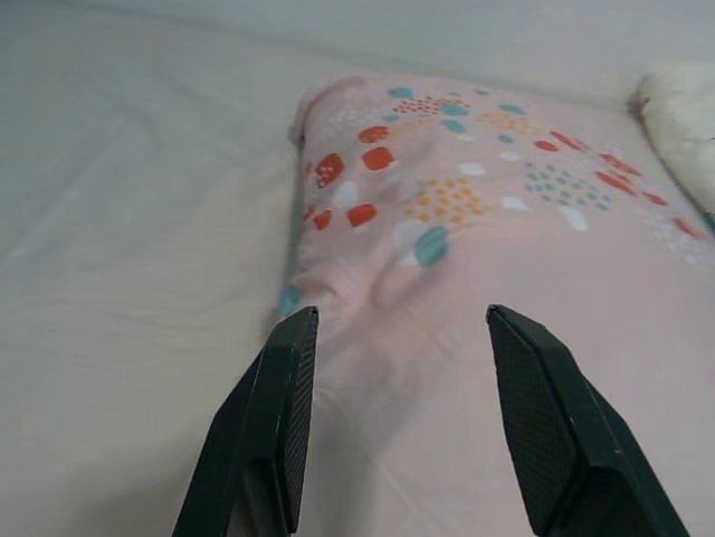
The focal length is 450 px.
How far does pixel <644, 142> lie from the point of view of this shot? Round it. 75 cm
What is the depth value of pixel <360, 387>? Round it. 22 cm
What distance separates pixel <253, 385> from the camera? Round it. 8 cm
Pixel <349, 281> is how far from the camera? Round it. 28 cm
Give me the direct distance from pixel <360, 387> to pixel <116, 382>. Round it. 21 cm
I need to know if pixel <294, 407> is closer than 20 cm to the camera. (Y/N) Y
